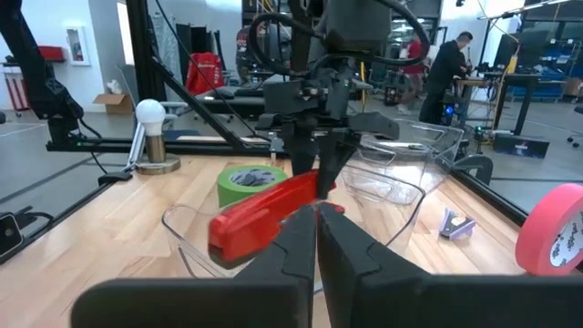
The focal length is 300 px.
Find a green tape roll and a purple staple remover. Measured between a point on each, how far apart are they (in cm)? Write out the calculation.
Green tape roll: pixel (243, 180), depth ≈ 49.9 cm
Purple staple remover: pixel (452, 229), depth ≈ 43.8 cm
Difference in the image plane ≈ 32.7 cm
Depth difference = 49.9 − 43.8 = 6.1 cm
Distance = √(difference in the image plane² + depth difference²) = √(32.7² + 6.1²) = 33.3 cm
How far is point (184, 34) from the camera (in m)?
5.478
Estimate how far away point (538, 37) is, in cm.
376.9
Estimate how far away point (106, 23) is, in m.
5.053
